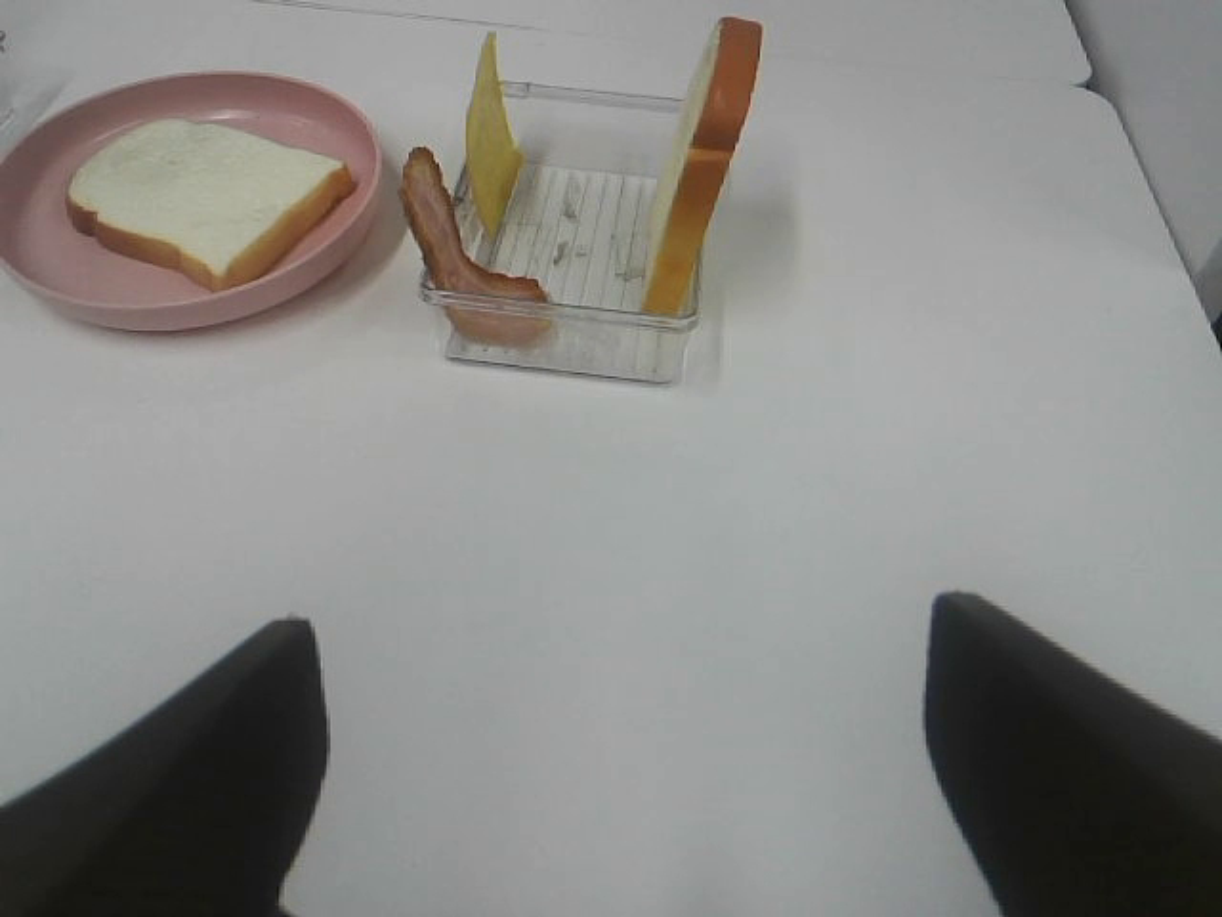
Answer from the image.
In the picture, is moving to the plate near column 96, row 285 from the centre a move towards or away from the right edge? away from
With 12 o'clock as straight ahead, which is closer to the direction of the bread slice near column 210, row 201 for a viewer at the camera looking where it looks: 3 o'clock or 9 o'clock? 9 o'clock
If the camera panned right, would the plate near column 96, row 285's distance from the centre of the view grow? yes
